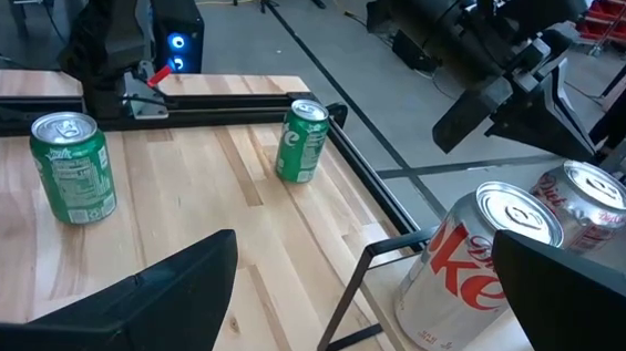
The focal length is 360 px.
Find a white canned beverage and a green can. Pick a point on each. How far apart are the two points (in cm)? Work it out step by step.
White canned beverage: pixel (449, 297), depth: about 22.3 cm
Green can: pixel (68, 141), depth: about 34.8 cm
Difference across the image: about 35.2 cm
Depth difference = 34.8 - 22.3 = 12.5 cm
Straight-line distance = sqrt(difference across the image^2 + depth difference^2) = sqrt(35.2^2 + 12.5^2) = 37.4 cm
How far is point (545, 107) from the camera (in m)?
0.262
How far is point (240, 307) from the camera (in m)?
0.400
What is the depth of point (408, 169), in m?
2.149
